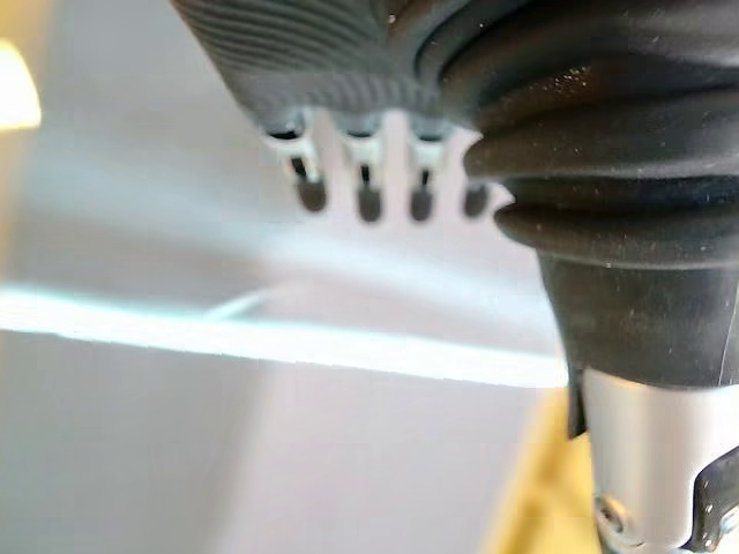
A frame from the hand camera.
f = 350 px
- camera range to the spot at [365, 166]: 5.5 inches
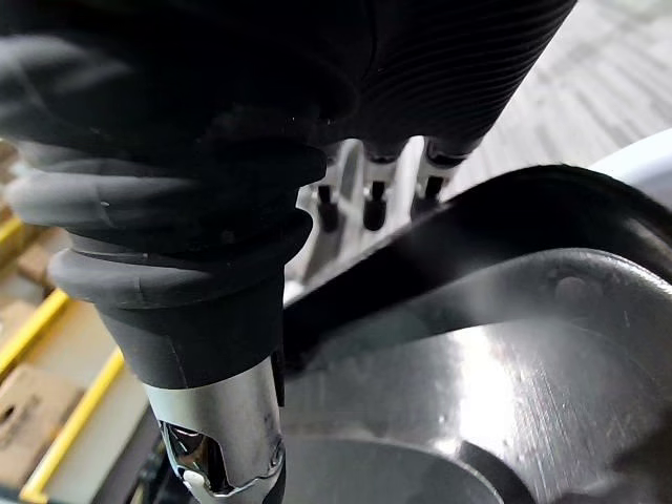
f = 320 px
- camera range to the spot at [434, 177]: 5.6 inches
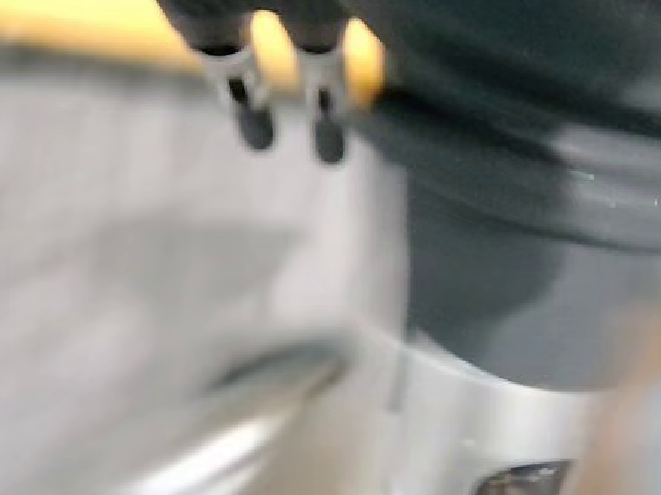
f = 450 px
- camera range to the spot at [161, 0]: 3.5 inches
